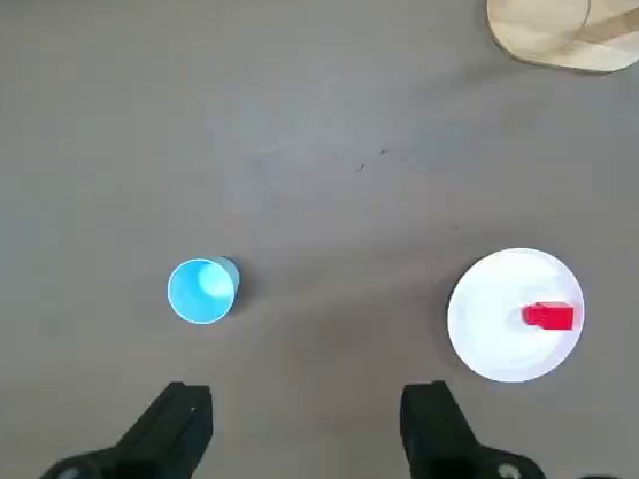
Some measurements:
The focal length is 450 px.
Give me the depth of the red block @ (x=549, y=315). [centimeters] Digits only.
56.0

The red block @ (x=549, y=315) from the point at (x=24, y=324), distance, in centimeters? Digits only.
69.7

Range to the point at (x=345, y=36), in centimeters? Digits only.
55.6

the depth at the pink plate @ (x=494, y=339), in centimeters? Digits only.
58.6

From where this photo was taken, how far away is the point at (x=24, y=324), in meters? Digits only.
0.607

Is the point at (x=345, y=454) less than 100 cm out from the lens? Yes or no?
yes

